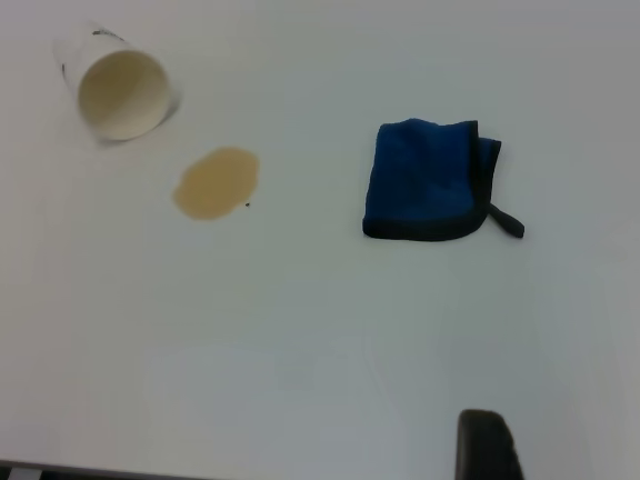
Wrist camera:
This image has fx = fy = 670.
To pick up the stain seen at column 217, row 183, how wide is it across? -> 3.4 in.
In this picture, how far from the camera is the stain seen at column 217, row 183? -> 24.5 in.
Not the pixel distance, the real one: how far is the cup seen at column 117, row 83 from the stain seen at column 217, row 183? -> 5.3 in.
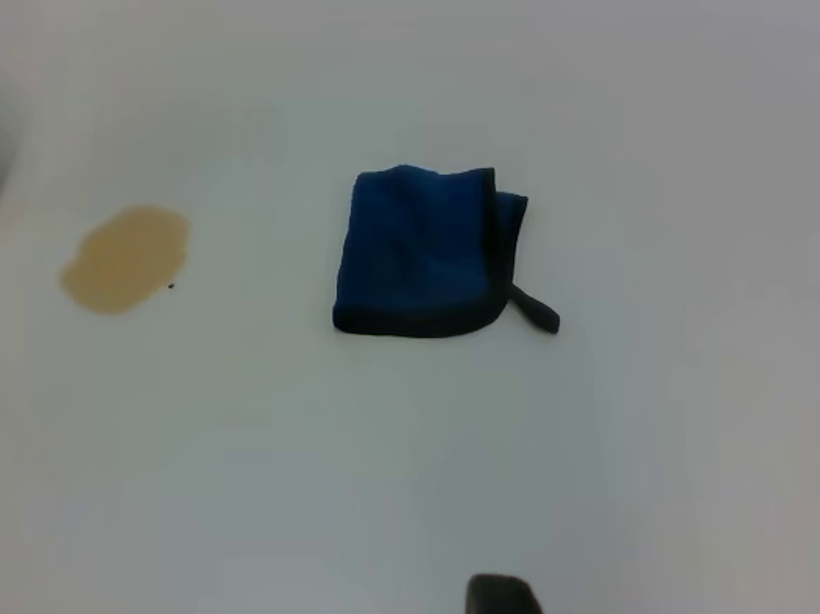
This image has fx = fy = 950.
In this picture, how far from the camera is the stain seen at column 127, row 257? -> 24.5 in.
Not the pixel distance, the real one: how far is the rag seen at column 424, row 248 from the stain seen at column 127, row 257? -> 7.6 in.
